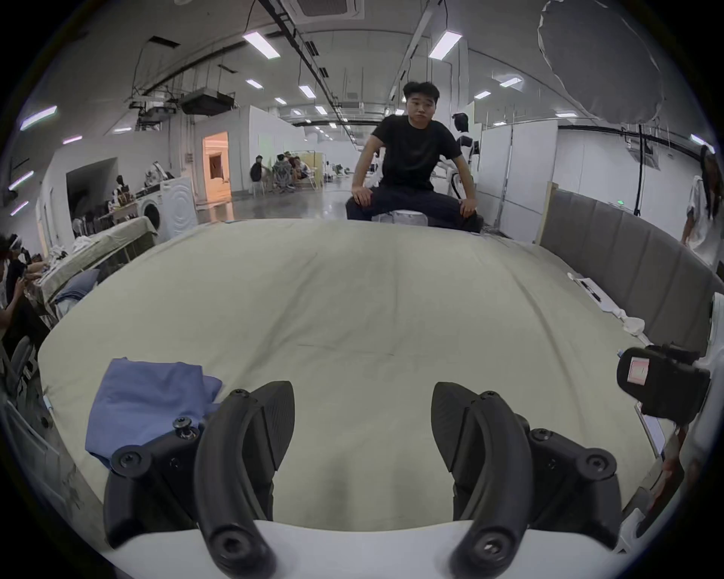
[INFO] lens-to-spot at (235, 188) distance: 564 centimetres
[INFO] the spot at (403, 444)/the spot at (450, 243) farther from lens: the spot at (450, 243)
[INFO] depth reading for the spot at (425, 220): 135 centimetres
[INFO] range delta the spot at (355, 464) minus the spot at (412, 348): -14 centimetres
